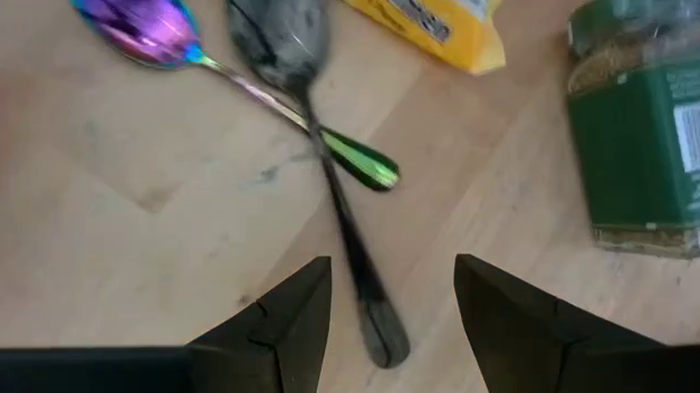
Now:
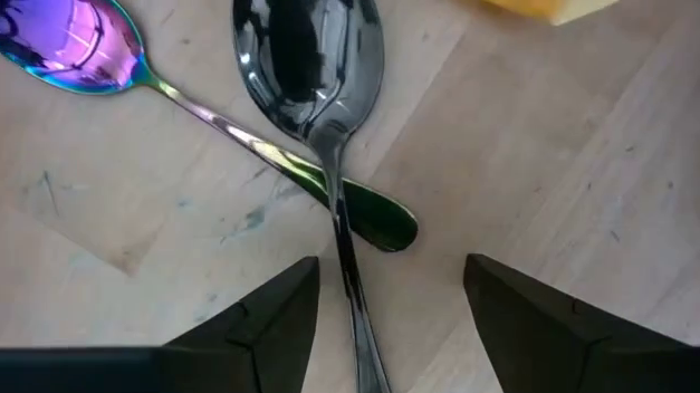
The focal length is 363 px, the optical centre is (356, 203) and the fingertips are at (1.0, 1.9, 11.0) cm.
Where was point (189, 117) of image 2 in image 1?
[232, 89]
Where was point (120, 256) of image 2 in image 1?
[146, 197]
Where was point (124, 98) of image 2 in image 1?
[178, 75]
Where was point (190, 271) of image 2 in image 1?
[209, 215]
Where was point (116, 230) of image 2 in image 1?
[147, 176]
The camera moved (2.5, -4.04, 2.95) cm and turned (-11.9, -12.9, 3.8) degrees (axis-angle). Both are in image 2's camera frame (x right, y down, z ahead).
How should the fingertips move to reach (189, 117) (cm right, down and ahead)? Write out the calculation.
Match in image 1: (232, 89)
Lens distortion: small
Corrected for the turn = (232, 89) rotated by (11.9, 12.9, -3.8) degrees = (302, 14)
Disparity in x = 302 - 189 = 113 px
Pixels from centre = 302 - 356 = -54 px
Depth = (focal length × move right - pixels from centre × move ahead) / disparity = (363 × 2.5 - (-54) × 2.95) / 113 = (907.5 - (-159.3)) / 113 = 1066.8 / 113 = 9.4 cm
Right of the camera = (x - centre x) × depth / focal length = (189 - 356) × 9.4 / 363 = -4.3 cm
Down from the camera = (y - centre y) × depth / focal length = (117 - 203) × 9.4 / 363 = -2.2 cm
From the fingertips = (right, down, depth) - fingertips = (-4.3, -2.2, 9.4) - (1.0, 1.9, 11.0) = (-5.3, -4.1, -1.6) cm
Between the fingers? no
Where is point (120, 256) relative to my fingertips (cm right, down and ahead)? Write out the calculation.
Match in image 1: (146, 197)
Lens distortion: small
Corrected for the turn = (146, 197) rotated by (11.9, 12.9, -3.8) degrees = (239, 135)
Disparity in y = 135 - 256 = -121 px
Pixels from centre = 135 - 203 = -68 px
Depth = (focal length × move down - pixels from centre × move ahead) / disparity = (363 × (-4.04) - (-68) × 2.95) / (-121) = (-1466.52 - (-200.6)) / (-121) = -1265.92 / (-121) = 10.5 cm
Right of the camera = (x - centre x) × depth / focal length = (120 - 356) × 10.5 / 363 = -6.8 cm
Down from the camera = (y - centre y) × depth / focal length = (256 - 203) × 10.5 / 363 = 1.5 cm
From the fingertips = (right, down, depth) - fingertips = (-6.8, 1.5, 10.5) - (1.0, 1.9, 11.0) = (-7.8, -0.4, -0.5) cm
Between the fingers? no
